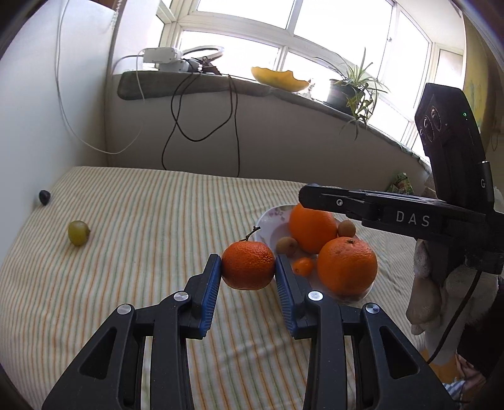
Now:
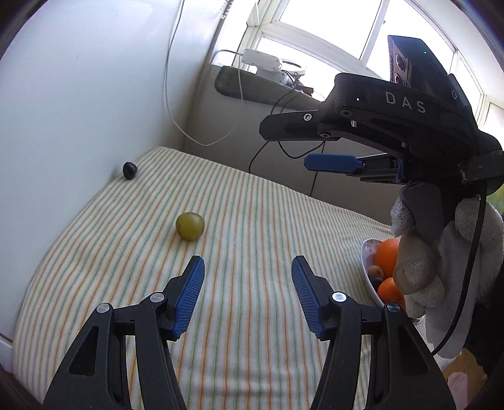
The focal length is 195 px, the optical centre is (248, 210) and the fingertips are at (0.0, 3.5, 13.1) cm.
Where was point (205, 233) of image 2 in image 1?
[92, 236]
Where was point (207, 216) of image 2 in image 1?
[96, 221]
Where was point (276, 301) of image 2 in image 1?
[144, 292]
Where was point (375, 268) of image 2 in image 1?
[286, 240]
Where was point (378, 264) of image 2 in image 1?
[291, 235]
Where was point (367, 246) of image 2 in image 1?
[276, 214]
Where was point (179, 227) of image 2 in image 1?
[69, 236]
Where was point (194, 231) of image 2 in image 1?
[79, 237]
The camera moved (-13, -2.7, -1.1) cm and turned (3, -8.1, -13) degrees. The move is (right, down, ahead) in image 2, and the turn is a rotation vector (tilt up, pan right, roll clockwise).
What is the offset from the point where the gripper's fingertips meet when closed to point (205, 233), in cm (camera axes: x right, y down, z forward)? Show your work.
Same point in image 1: (92, 236)
Lens distortion: too large to triangulate
Depth by eye: about 23.4 cm
Right of the camera = (x - centre x) * depth / focal length = (205 - 248) * 23.4 / 195 = -5.2 cm
Down from the camera = (y - centre y) * depth / focal length = (233 - 210) * 23.4 / 195 = 2.8 cm
From the fingertips = (right, down, depth) - fingertips = (-5.2, 2.8, 23.4) - (0.0, 3.5, 13.1) = (-5.2, -0.7, 10.3) cm
Between the fingers? no
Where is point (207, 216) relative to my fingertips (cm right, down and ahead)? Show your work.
Same point in image 1: (96, 221)
Lens distortion: too large to triangulate
Depth by eye: about 25.6 cm
Right of the camera = (x - centre x) * depth / focal length = (207 - 248) * 25.6 / 195 = -5.4 cm
Down from the camera = (y - centre y) * depth / focal length = (216 - 210) * 25.6 / 195 = 0.8 cm
From the fingertips = (right, down, depth) - fingertips = (-5.4, 0.8, 25.6) - (0.0, 3.5, 13.1) = (-5.4, -2.7, 12.5) cm
Between the fingers? no
